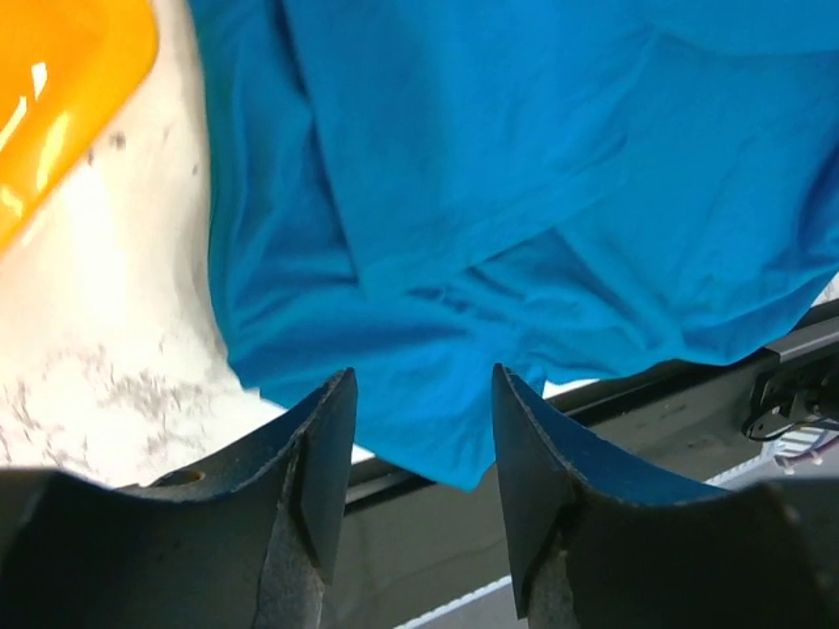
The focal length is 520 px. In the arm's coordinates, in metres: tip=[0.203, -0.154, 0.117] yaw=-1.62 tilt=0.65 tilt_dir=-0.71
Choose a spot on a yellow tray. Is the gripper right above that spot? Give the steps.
Yellow tray: pixel (74, 55)
Spot straight below the gripper: (334, 287)
Gap right in the image ≈ -0.074 m
Gap up in the image ≈ 0.087 m
Image right, in the arm's axes = (cos(yaw), sin(yaw)) = (cos(-1.62), sin(-1.62)) = (-0.049, -0.999)
Image up, in the arm's axes = (-sin(yaw), cos(yaw)) = (0.999, -0.049)
Move = gap right · image right + gap up · image up = -0.074 · (-0.049, -0.999) + 0.087 · (0.999, -0.049) = (0.091, 0.070) m
Target = tip + move = (0.203, -0.154) + (0.091, 0.070) = (0.294, -0.084) m
Distance to move = √(0.091² + 0.070²) = 0.115 m
Lined up (within 0.02 m)? 0.115 ≥ 0.02, so no
